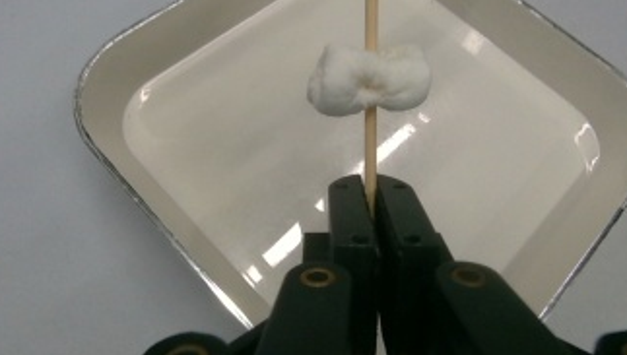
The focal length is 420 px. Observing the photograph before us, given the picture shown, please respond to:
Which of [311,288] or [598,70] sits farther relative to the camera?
[598,70]

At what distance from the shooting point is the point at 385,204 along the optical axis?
0.293ft

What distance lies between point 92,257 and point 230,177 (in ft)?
0.15

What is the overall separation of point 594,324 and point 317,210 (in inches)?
3.73

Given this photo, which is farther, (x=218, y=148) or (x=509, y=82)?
(x=509, y=82)

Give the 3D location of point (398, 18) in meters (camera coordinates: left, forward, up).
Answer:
(-0.035, 0.173, 0.065)

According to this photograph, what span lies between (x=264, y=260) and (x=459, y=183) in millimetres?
71

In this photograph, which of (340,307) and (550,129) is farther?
(550,129)

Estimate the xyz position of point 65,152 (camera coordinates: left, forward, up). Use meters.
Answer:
(0.081, 0.139, 0.008)

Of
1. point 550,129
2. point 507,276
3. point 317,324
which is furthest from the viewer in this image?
point 550,129

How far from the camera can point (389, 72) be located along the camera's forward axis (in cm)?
9.2

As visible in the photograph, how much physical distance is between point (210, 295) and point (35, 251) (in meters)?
0.05

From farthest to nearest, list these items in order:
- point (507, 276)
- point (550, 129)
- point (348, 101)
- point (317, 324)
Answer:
point (550, 129) → point (507, 276) → point (348, 101) → point (317, 324)

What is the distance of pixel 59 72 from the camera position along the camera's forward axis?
152mm

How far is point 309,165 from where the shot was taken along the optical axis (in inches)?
5.58

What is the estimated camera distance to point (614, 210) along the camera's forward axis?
0.12 meters

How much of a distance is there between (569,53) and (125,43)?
0.513 ft

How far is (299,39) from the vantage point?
0.16 m

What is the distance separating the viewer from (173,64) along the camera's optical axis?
153 mm

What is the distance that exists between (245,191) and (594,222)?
0.361 ft

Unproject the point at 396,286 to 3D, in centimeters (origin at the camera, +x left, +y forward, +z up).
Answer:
(-1.5, 7.4, -1.9)

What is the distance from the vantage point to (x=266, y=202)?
135 millimetres

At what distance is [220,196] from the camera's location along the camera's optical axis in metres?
0.14
